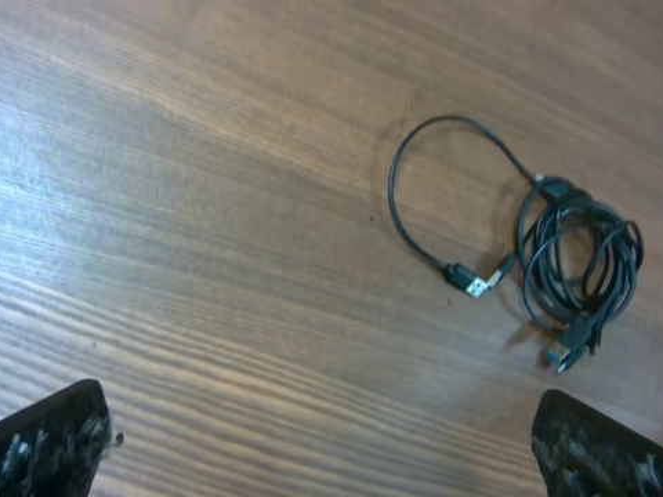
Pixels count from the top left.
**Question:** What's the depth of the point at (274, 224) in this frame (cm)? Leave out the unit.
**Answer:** 29.0

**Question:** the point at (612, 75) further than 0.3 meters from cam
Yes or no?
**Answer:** yes

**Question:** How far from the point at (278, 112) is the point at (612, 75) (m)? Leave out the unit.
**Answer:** 0.320

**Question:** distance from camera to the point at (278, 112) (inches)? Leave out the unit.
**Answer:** 12.0

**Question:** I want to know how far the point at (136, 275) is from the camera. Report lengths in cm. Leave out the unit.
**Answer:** 26.0

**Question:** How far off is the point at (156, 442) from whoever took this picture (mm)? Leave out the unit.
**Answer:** 249

